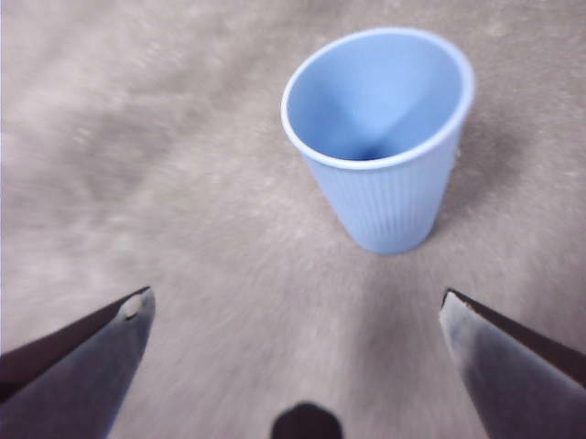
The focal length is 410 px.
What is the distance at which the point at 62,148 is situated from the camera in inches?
15.67

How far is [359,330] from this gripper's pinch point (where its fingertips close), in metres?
0.12

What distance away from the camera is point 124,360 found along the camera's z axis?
10.9cm

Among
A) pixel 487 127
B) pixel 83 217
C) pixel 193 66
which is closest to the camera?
pixel 487 127

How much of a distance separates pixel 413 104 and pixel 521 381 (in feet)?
0.52

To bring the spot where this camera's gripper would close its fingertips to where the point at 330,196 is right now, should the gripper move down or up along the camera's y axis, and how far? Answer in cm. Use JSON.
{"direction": "up", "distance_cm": 3.7}

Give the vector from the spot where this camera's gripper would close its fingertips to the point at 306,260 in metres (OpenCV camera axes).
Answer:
(0.004, 0.002, 0.136)

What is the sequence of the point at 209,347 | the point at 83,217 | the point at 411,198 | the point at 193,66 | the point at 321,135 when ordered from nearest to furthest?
1. the point at 411,198
2. the point at 321,135
3. the point at 209,347
4. the point at 83,217
5. the point at 193,66

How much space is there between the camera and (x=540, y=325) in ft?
0.71

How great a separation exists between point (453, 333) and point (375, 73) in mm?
144

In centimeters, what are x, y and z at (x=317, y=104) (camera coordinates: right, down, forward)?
(0.9, -5.9, 21.4)

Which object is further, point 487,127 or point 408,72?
point 487,127

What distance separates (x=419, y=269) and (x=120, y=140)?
29.2 centimetres

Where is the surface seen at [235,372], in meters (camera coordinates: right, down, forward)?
(-0.038, 0.090, 0.242)

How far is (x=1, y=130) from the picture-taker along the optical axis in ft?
1.46

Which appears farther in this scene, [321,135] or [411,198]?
[321,135]

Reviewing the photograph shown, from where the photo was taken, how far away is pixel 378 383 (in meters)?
0.22

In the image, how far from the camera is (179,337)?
26.2 cm

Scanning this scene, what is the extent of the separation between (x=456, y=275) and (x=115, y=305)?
7.47 inches

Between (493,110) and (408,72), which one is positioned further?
(493,110)

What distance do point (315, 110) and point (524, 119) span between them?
16.1 cm

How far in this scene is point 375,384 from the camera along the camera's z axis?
8.66 inches

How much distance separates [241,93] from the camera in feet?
1.23

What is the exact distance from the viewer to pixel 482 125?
290 mm

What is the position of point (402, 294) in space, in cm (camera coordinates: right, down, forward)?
(6.0, 4.5, 24.2)

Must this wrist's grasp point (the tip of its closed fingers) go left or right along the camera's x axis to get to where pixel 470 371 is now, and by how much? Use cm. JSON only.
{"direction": "right", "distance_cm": 4.7}

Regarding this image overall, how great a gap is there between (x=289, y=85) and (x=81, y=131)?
0.29 m
